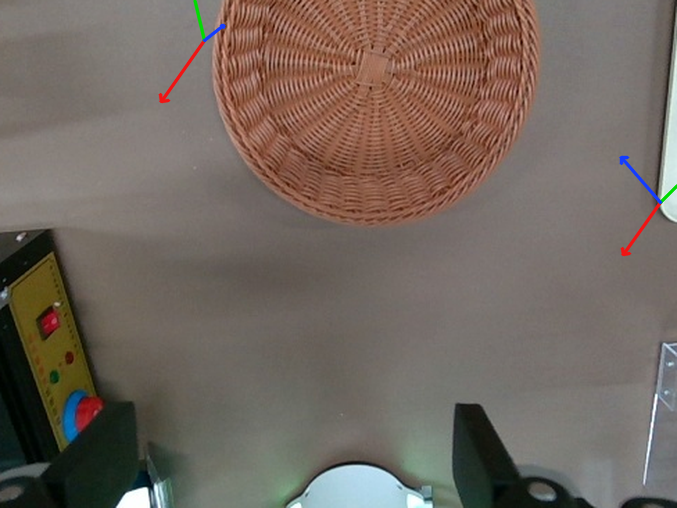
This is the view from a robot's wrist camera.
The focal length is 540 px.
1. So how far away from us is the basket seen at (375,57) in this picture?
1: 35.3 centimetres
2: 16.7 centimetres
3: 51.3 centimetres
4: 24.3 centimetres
3: 51.3 centimetres
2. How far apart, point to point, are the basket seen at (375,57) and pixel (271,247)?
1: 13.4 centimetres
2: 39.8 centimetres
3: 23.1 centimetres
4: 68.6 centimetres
3: 23.1 centimetres
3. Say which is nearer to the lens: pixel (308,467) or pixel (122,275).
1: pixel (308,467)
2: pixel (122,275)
2: pixel (122,275)
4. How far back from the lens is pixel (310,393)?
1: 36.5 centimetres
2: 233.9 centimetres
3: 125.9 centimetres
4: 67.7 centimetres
4: 67.7 centimetres
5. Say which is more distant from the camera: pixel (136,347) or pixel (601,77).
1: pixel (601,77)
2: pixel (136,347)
2: pixel (136,347)
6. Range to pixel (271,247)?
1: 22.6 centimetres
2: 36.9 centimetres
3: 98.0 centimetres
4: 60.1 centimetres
4: 60.1 centimetres
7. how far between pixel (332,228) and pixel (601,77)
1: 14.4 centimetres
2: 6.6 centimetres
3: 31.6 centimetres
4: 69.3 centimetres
3: 31.6 centimetres
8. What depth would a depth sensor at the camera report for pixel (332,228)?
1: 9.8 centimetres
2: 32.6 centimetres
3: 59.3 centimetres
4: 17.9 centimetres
3: 59.3 centimetres
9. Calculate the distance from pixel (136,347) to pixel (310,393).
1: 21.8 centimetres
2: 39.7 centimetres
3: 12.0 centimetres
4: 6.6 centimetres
1: 21.8 centimetres
